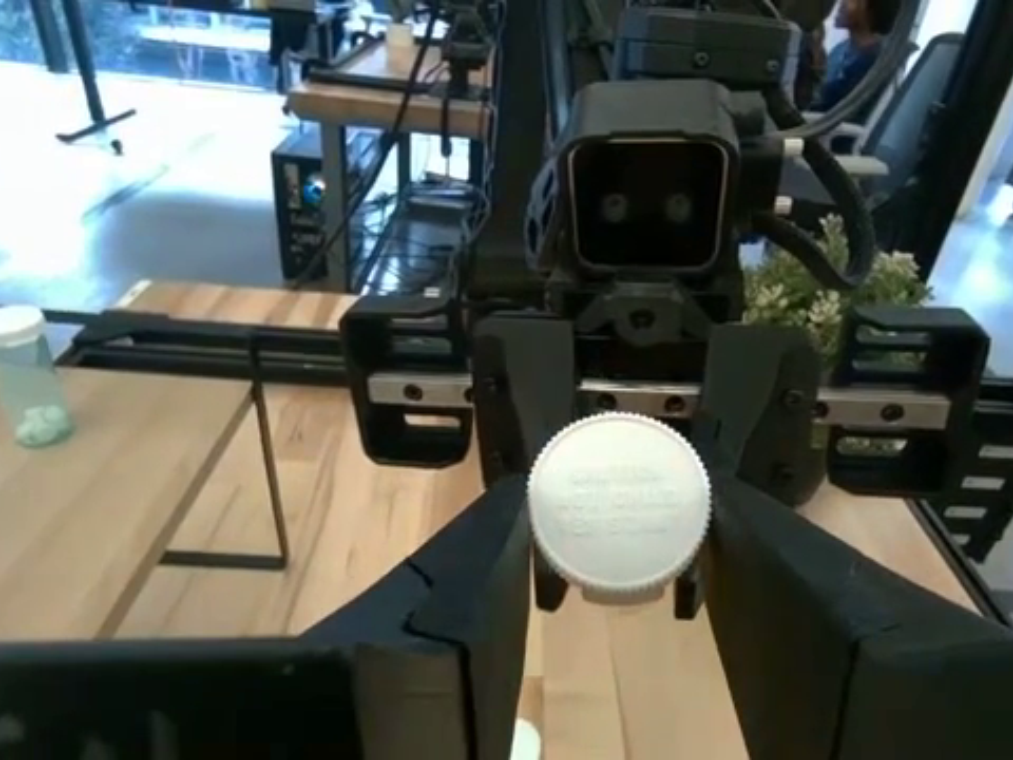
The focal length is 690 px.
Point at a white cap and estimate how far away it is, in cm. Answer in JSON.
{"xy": [617, 486], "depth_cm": 9.8}
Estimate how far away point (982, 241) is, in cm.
383.2
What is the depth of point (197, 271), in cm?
255.0
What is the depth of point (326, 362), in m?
0.650
